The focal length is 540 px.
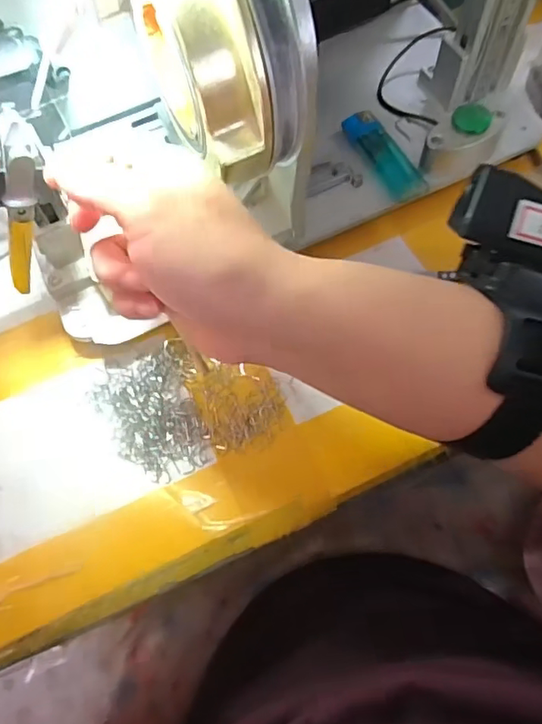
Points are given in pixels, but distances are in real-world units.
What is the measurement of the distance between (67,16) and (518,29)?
0.29 m

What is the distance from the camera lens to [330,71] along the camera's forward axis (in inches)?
16.03

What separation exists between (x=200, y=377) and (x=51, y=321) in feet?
0.35

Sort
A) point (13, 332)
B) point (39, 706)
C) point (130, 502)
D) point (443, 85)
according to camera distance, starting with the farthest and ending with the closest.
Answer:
point (39, 706) → point (443, 85) → point (13, 332) → point (130, 502)

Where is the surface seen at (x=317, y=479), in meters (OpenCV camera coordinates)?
(0.026, 0.065, 0.302)

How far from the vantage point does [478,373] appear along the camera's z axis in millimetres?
205

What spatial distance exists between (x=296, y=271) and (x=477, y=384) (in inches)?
3.17

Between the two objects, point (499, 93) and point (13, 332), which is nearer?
point (13, 332)

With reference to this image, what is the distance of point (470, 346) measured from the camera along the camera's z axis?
8.03 inches

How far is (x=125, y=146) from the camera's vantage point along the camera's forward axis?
230 millimetres

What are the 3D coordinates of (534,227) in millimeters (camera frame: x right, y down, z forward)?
(102, -53, 214)

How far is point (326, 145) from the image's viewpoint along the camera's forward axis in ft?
1.22

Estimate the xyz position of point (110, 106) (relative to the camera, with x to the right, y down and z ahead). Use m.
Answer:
(-0.118, -0.186, 0.381)

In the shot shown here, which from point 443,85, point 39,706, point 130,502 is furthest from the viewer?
point 39,706

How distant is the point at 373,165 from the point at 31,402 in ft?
0.88

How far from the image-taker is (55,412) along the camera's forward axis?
318mm

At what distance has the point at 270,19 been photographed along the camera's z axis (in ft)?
0.62

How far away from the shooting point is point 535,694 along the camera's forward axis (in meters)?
0.21

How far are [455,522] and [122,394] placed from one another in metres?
0.32

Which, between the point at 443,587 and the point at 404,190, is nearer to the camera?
the point at 404,190

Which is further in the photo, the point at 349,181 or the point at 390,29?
the point at 390,29

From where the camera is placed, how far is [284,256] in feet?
0.64

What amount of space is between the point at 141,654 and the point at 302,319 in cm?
38.3
